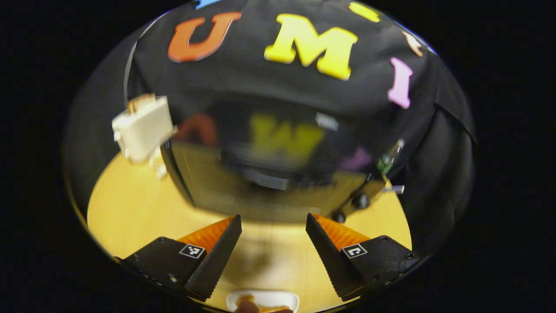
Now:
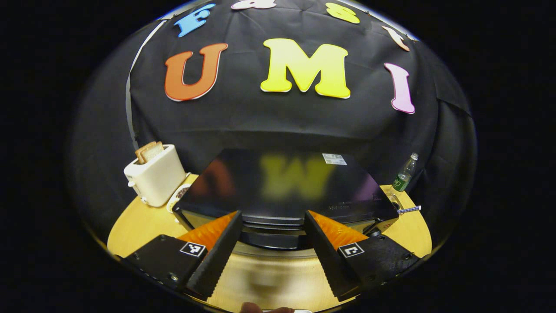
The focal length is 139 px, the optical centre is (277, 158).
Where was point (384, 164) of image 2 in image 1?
[370, 147]
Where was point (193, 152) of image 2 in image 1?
[184, 109]
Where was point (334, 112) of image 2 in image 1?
[331, 88]
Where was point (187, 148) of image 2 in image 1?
[179, 105]
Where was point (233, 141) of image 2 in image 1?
[225, 103]
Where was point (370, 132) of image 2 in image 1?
[362, 114]
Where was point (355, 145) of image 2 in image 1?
[346, 123]
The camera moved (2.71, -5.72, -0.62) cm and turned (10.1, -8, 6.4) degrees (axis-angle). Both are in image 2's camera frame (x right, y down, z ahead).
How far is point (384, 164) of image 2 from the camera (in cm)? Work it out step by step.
Same point in image 1: (370, 147)
Lens distortion: too large to triangulate
Estimated depth ≈ 58.0 cm
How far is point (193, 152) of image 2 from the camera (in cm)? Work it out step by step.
Same point in image 1: (184, 109)
Lens distortion: too large to triangulate
Estimated depth ≈ 54.3 cm
